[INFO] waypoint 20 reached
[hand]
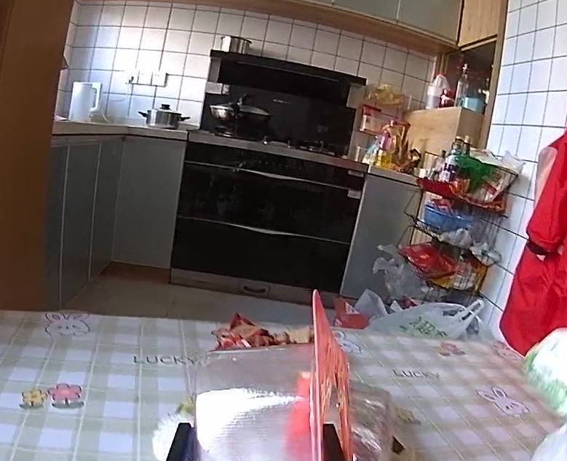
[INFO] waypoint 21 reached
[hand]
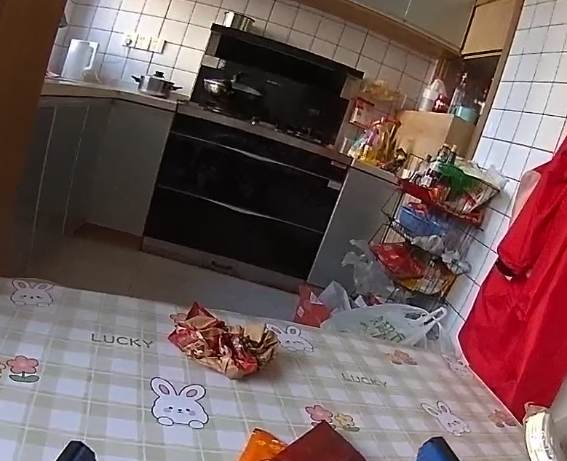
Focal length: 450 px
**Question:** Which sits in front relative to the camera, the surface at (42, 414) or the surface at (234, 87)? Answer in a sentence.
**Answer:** Of the surface at (42, 414) and the surface at (234, 87), nearest the camera position is the surface at (42, 414).

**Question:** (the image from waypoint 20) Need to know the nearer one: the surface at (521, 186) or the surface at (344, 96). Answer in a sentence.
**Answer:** Between the surface at (521, 186) and the surface at (344, 96), the one more in the foreground is the surface at (521, 186).

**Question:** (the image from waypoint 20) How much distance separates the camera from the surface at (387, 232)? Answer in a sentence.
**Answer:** Relative to the camera, the surface at (387, 232) sits at a depth of 7.5 ft.

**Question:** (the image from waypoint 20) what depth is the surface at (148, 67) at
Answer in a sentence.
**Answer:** From where the picture was taken, the surface at (148, 67) is about 8.5 ft away.

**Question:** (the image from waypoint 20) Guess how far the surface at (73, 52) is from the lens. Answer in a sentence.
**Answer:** Along the camera's viewing axis, the surface at (73, 52) is 8.2 ft out.

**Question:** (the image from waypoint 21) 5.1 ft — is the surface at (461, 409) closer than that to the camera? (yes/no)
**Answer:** Yes.

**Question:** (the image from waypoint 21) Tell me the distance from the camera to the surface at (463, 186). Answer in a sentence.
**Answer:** The distance from the camera to the surface at (463, 186) comes out to 5.7 ft.

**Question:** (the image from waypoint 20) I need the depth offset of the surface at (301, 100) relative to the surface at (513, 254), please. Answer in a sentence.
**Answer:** The extra depth of the surface at (301, 100) over the surface at (513, 254) is 3.2 ft.

